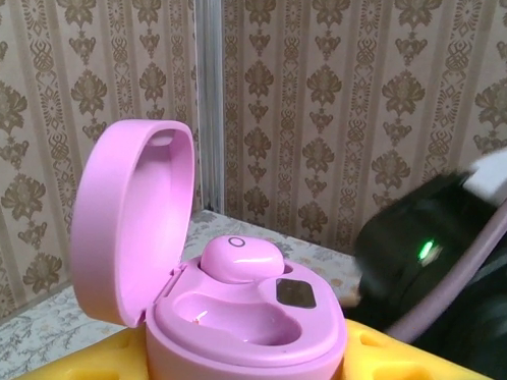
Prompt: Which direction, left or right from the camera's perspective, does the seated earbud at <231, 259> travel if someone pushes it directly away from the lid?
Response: Right

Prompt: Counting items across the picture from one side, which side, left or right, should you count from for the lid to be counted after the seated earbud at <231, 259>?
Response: Right

